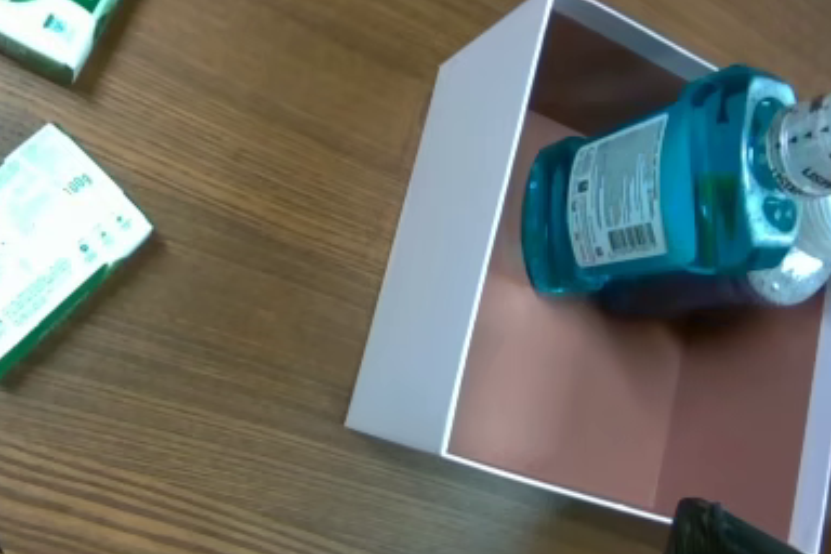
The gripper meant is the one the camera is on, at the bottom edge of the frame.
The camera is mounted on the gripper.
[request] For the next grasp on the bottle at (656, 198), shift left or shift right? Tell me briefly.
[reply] Going by the photo, right.
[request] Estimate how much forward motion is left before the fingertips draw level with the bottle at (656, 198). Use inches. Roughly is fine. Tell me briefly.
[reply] Still 8 inches.
